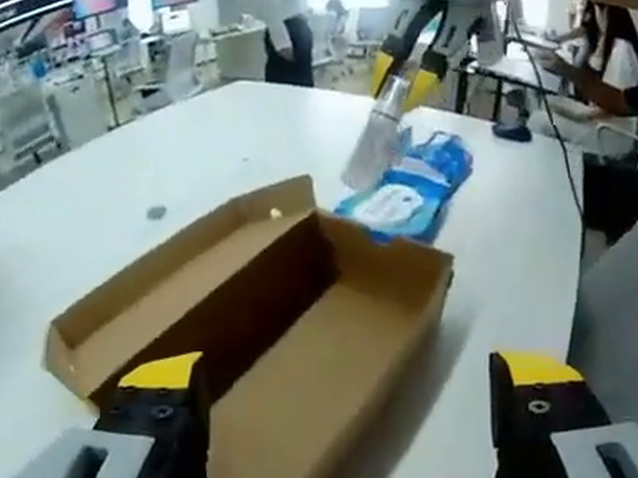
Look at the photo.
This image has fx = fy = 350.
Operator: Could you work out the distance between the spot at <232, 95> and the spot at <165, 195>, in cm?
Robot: 62.2
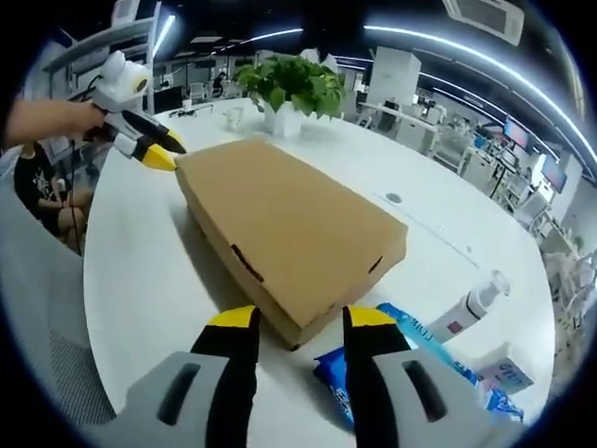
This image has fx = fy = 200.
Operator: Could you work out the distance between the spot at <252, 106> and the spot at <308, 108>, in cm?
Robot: 81.8
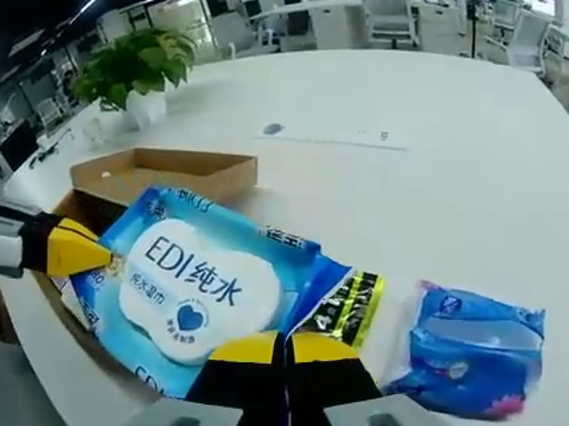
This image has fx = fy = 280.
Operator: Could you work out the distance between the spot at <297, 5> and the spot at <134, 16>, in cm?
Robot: 401.1
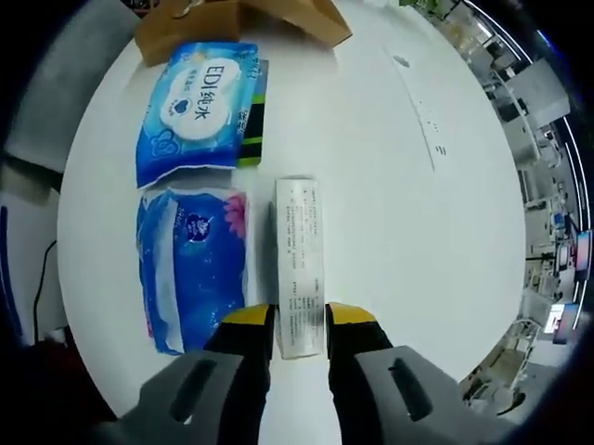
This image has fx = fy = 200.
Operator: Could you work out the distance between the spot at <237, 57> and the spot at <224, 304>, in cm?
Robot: 24.0
